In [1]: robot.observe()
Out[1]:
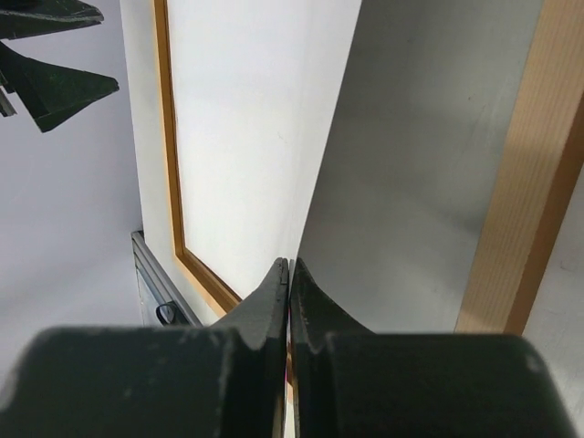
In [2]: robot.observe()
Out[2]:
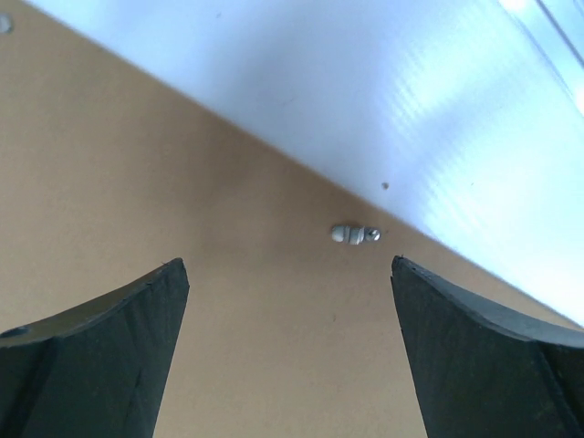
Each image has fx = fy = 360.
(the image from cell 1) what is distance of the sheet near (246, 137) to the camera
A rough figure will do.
The sheet near (246, 137) has a depth from the camera of 0.25m.
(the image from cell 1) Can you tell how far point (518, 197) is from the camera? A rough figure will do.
Judging by eye, point (518, 197) is 0.11m from the camera.
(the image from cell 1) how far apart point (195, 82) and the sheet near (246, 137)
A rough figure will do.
A string stretched from point (195, 82) to the sheet near (246, 137) would measure 0.09m.
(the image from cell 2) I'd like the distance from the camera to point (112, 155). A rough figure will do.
Point (112, 155) has a depth from the camera of 0.17m.
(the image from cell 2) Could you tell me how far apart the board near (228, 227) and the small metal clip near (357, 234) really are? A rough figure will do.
distance from the board near (228, 227) to the small metal clip near (357, 234) is roughly 0.06m
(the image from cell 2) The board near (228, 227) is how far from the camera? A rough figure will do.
The board near (228, 227) lies at roughly 0.18m from the camera.
